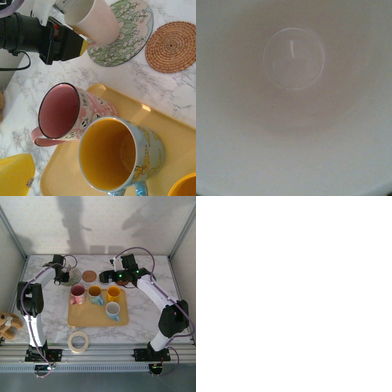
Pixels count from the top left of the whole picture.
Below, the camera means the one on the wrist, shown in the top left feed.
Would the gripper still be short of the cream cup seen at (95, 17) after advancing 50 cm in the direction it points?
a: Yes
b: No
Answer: b
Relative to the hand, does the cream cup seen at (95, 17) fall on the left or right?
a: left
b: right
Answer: a
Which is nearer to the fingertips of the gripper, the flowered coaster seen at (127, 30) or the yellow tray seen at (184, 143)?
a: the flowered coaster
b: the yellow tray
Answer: b
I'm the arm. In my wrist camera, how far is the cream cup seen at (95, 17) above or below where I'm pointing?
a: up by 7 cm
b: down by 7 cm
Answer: a
